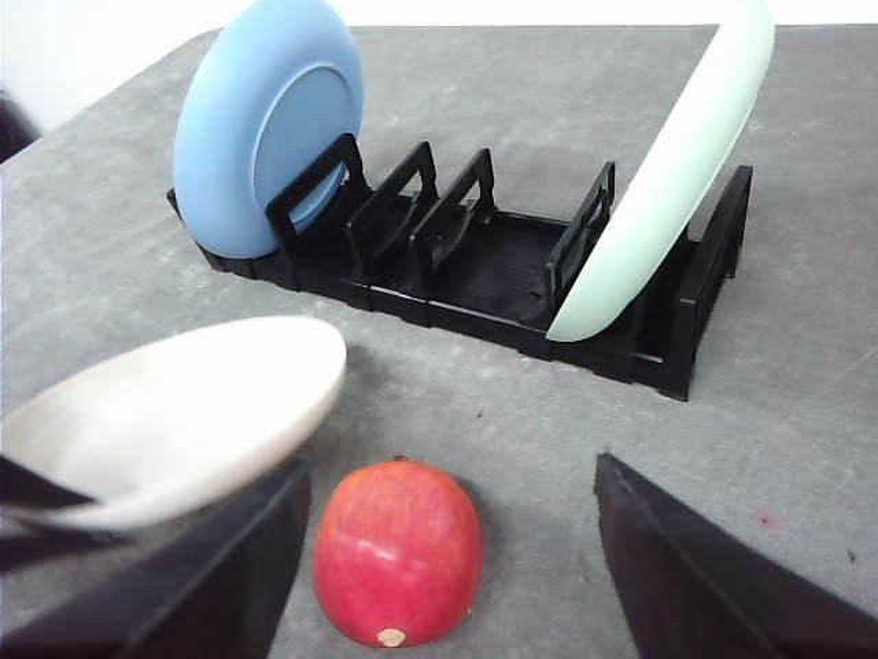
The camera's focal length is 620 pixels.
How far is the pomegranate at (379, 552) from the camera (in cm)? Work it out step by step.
Actual span ≈ 7.4 cm
Opposite edges: (313, 552), (482, 552)
Span in pixels = 482 - 313 = 169 px
Distance from the camera = focal length * actual span / span in pixels = 620 * 7.4 / 169 = 27.1 cm
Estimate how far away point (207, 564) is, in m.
0.084
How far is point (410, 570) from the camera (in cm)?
25.2
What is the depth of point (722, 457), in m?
0.324
